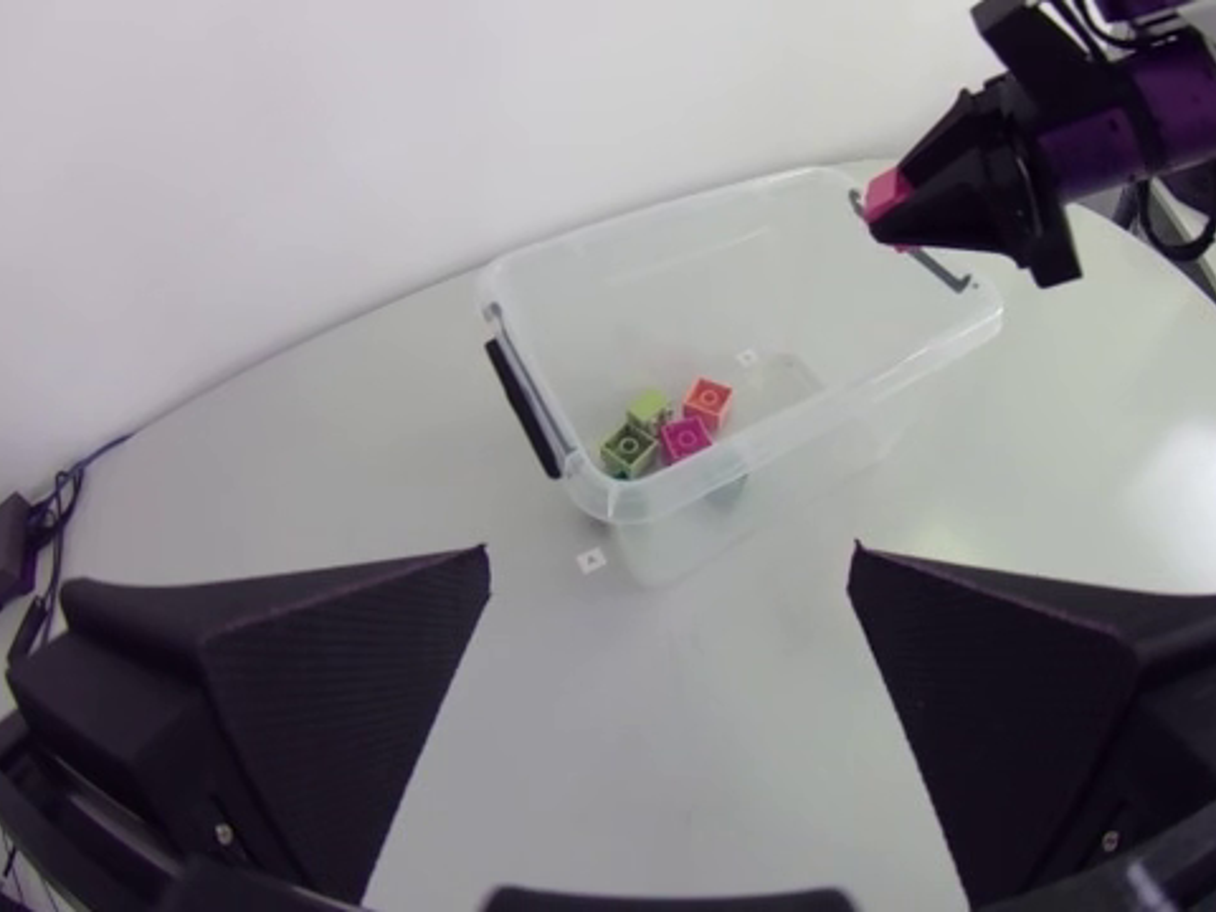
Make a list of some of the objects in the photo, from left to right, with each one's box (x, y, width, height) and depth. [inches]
clear plastic storage bin: [481, 170, 520, 413]; 18.2 in
green cube: [600, 423, 59, 56]; 16.7 in
green cube: [626, 390, 48, 48]; 17.2 in

